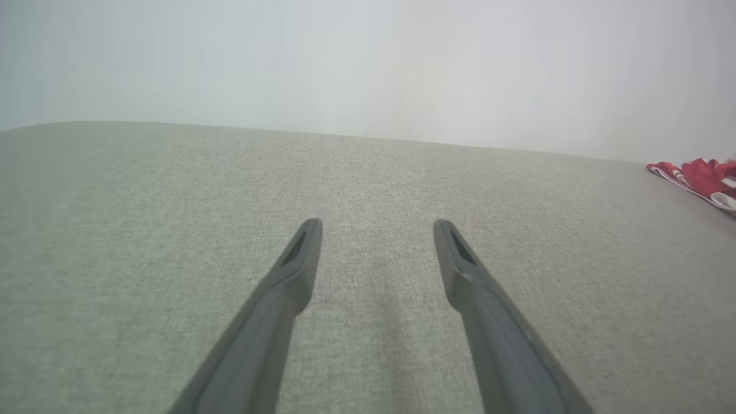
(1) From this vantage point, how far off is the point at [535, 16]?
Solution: 45.6 cm
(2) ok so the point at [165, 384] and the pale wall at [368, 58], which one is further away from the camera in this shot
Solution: The pale wall at [368, 58]
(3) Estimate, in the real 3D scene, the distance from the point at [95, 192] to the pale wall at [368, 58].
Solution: 41.7 cm
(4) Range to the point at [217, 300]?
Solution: 13.8 cm
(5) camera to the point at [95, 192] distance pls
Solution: 19.0 cm
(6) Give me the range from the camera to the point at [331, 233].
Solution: 18.4 cm
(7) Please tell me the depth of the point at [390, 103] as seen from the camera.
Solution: 51.1 cm
